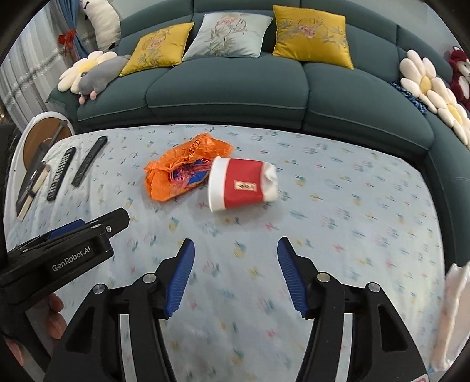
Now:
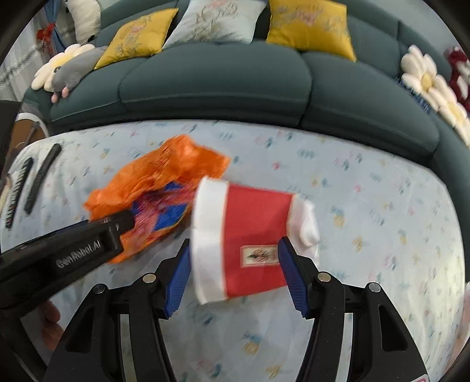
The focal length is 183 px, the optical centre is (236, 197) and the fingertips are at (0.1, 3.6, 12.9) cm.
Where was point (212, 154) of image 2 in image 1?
[224, 143]
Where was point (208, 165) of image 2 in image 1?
[220, 150]
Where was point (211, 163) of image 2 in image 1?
[222, 149]
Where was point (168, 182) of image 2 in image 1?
[197, 159]
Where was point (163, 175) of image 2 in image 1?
[194, 155]
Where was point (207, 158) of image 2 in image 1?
[220, 146]
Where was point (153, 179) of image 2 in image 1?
[188, 157]
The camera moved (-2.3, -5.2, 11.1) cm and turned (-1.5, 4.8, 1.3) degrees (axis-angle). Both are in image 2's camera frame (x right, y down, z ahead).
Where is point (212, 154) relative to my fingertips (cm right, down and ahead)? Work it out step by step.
Match in image 1: (224, 143)
Lens distortion: too large to triangulate
Depth by eye: about 16.7 cm
Right of the camera = (x - centre x) * depth / focal length = (212 - 236) * 16.7 / 183 = -2.2 cm
Down from the camera = (y - centre y) * depth / focal length = (154 - 197) * 16.7 / 183 = -3.9 cm
From the fingertips = (right, down, depth) - fingertips = (-2.2, -3.9, 16.7) - (0.1, 3.6, 12.9) = (-2.3, -7.5, 3.8) cm
Would closing now pinch that exact spot? no
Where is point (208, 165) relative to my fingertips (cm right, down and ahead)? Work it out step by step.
Match in image 1: (220, 150)
Lens distortion: too large to triangulate
Depth by eye: about 16.9 cm
Right of the camera = (x - centre x) * depth / focal length = (208 - 236) * 16.9 / 183 = -2.6 cm
Down from the camera = (y - centre y) * depth / focal length = (165 - 197) * 16.9 / 183 = -3.0 cm
From the fingertips = (right, down, depth) - fingertips = (-2.6, -3.0, 16.9) - (0.1, 3.6, 12.9) = (-2.7, -6.6, 4.0) cm
Would closing now pinch that exact spot? no
